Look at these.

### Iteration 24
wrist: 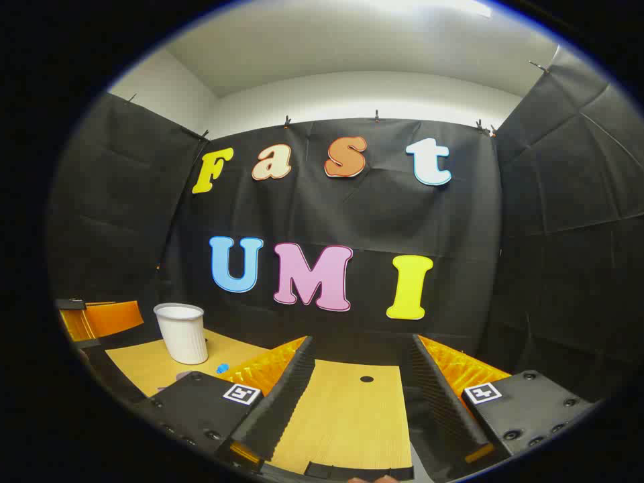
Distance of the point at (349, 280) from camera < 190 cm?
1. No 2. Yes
2. Yes

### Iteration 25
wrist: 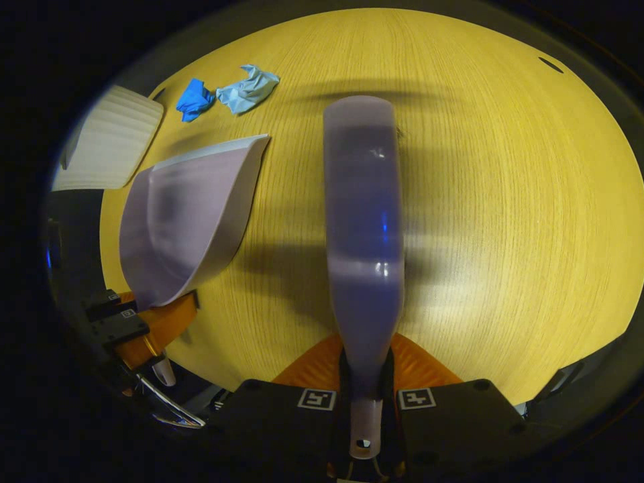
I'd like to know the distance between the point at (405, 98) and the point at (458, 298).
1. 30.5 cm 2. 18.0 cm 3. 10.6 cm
2. 18.0 cm
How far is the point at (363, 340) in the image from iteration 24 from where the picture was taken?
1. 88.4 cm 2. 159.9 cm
1. 88.4 cm
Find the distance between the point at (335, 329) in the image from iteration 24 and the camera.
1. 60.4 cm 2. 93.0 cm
2. 93.0 cm

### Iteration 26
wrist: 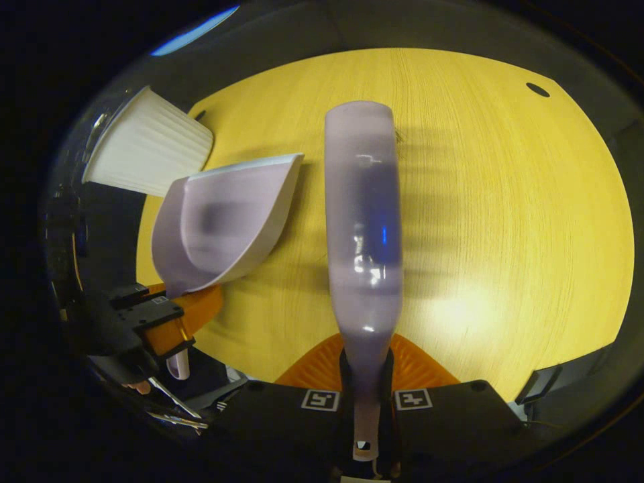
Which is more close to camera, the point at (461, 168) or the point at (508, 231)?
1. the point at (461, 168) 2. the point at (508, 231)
2. the point at (508, 231)
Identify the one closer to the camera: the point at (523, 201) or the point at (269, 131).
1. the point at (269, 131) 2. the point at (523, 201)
2. the point at (523, 201)
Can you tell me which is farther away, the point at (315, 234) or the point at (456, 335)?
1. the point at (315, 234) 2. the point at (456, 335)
1. the point at (315, 234)
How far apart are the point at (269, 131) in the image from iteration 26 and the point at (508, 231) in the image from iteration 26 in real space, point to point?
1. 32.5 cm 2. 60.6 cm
1. 32.5 cm
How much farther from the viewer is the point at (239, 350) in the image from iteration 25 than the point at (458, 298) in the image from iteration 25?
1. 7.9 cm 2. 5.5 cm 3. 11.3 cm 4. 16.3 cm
1. 7.9 cm
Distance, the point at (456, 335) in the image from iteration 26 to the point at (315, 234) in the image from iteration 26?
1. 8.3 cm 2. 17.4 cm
2. 17.4 cm
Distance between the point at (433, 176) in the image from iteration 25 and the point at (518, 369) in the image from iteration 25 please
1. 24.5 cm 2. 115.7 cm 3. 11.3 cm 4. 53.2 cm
1. 24.5 cm
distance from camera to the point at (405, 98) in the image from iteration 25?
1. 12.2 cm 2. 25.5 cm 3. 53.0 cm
1. 12.2 cm
